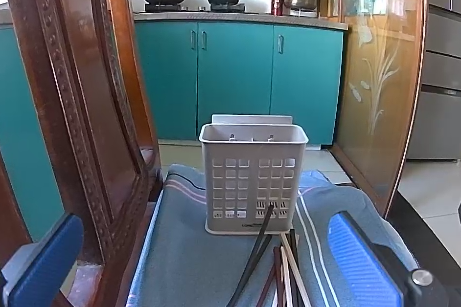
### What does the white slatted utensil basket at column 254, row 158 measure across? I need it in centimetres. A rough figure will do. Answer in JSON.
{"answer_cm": 13}

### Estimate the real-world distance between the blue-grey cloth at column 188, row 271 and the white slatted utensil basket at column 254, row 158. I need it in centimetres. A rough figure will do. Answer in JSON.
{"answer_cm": 17}

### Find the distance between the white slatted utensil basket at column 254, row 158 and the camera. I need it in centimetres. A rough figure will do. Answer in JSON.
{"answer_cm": 38}

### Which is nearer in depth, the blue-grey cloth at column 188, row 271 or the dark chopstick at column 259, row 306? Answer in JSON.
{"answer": "dark chopstick"}

